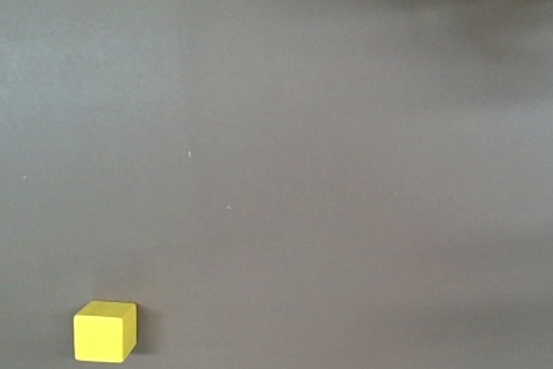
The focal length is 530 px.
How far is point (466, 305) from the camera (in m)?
0.586
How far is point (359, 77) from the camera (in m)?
0.535
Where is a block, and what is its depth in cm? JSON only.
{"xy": [103, 332], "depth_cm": 52.8}
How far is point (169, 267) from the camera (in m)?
0.570
